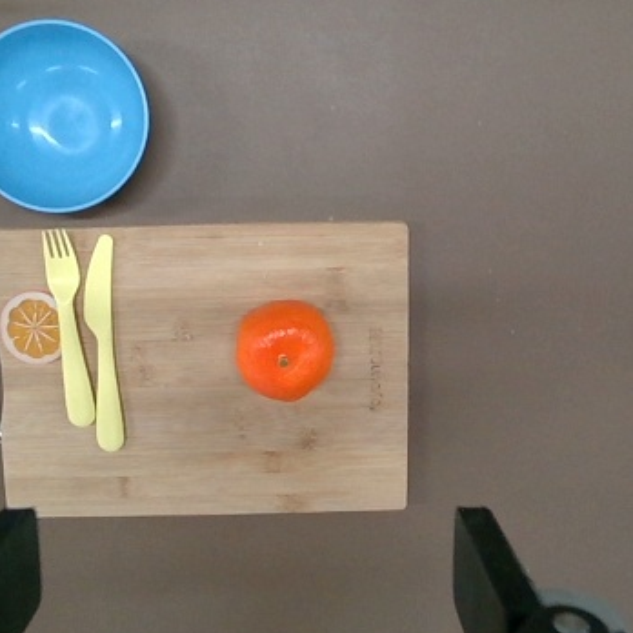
Q: You're trying to reach the wooden cutting board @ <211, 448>. Move left or right? Answer in JSON.
A: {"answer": "left"}
Q: how far is the hand from the orange @ <284, 348> at the finger tips
(Unit: inches) No need to be exact. Answer in JSON.
A: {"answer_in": 13}
Q: Robot, how far forward along the tool axis is the wooden cutting board from your fingertips? (Unit: inches) No need to be exact. Answer in JSON.
A: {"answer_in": 16}
